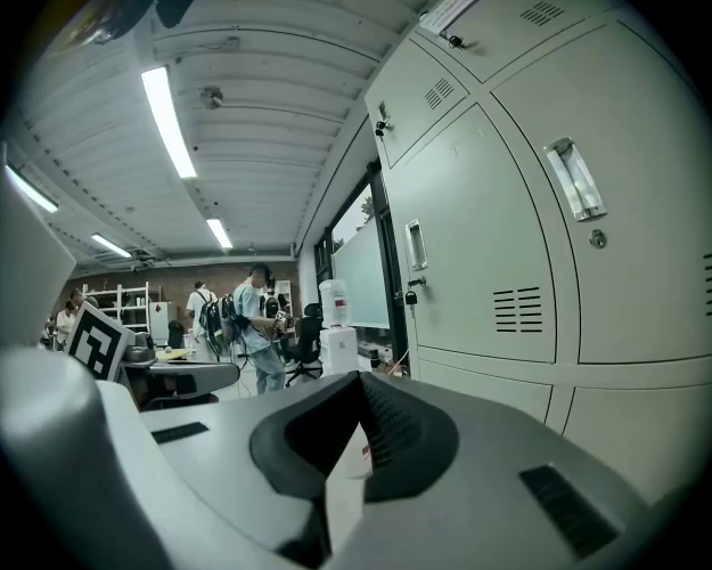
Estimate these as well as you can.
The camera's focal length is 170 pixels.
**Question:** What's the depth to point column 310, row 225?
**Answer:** about 3.092 m

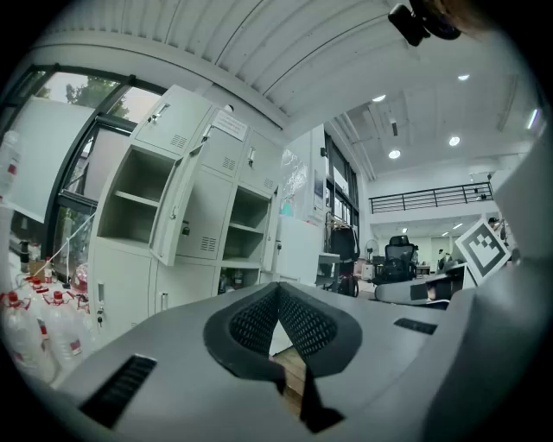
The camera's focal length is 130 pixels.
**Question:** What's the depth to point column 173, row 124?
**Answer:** about 0.496 m

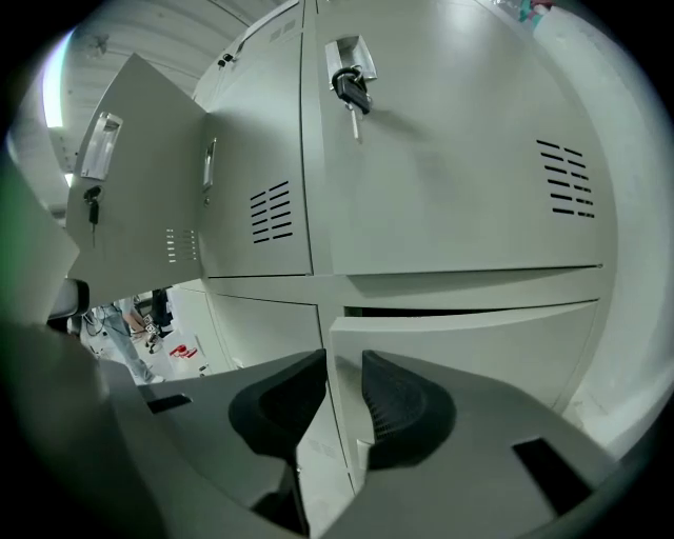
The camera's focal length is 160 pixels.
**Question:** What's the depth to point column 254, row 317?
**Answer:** about 0.214 m

